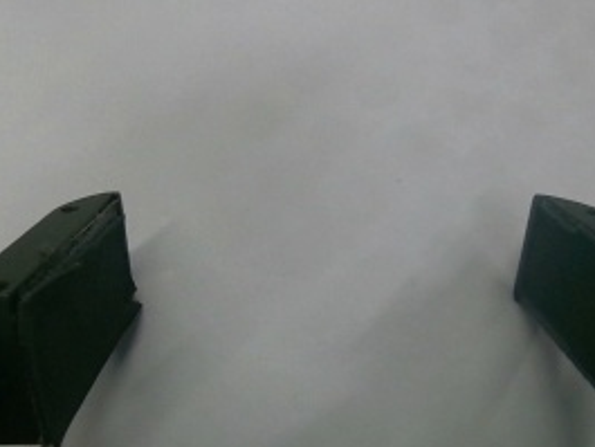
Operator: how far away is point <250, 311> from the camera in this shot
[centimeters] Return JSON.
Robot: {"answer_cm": 10.2}
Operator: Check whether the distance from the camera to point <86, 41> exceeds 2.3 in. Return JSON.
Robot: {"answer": true}
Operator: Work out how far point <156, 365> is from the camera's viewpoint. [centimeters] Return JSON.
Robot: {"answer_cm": 9.6}
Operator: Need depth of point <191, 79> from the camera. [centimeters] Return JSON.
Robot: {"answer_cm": 12.7}
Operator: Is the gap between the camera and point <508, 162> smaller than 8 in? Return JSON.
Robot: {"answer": true}
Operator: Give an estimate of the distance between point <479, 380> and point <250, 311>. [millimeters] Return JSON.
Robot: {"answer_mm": 48}
